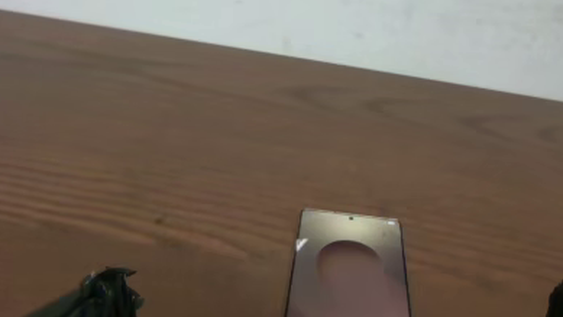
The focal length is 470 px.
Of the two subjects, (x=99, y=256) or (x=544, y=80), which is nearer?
(x=99, y=256)

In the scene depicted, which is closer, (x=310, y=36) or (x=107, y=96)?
(x=107, y=96)

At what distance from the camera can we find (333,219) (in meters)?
0.348

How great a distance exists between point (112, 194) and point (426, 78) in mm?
413

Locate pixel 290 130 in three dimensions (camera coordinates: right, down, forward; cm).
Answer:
(1.0, -2.7, 46.1)

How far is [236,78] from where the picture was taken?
1.778ft

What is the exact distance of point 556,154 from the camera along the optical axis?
1.553ft

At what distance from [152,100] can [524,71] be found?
17.92 inches

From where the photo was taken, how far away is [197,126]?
454 millimetres

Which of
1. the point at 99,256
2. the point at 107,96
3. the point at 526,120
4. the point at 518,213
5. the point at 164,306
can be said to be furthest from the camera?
the point at 526,120

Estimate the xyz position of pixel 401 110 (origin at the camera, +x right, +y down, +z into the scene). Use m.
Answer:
(0.136, -0.054, 0.519)

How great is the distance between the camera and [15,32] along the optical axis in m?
0.582

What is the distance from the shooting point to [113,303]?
0.100 metres

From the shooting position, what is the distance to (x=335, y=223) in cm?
34.4

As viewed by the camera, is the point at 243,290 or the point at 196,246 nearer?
the point at 243,290

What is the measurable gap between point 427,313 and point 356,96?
0.297 meters

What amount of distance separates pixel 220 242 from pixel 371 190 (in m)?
0.136

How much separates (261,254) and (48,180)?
0.173 meters

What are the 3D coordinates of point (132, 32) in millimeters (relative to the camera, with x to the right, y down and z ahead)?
(-188, -161, 621)

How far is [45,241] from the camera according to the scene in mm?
325

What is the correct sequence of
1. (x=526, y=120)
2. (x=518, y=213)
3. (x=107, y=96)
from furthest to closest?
(x=526, y=120) > (x=107, y=96) > (x=518, y=213)

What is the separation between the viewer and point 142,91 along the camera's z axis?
0.499m

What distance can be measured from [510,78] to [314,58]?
0.850ft
